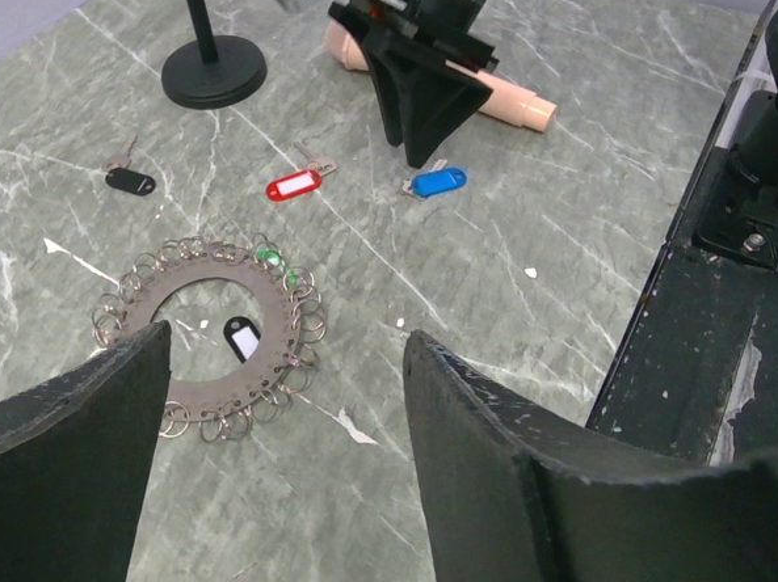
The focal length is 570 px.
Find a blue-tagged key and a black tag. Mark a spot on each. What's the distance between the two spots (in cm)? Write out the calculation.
Blue-tagged key: pixel (432, 182), depth ≈ 47.4 cm
Black tag: pixel (127, 181), depth ≈ 51.1 cm
Gap in the image plane ≈ 26.7 cm
Depth gap = 51.1 − 47.4 = 3.7 cm
Straight-line distance = √(gap in the image plane² + depth gap²) = √(26.7² + 3.7²) = 27.0 cm
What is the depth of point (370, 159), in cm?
50.4
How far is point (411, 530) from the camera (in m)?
0.324
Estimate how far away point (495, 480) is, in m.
0.076
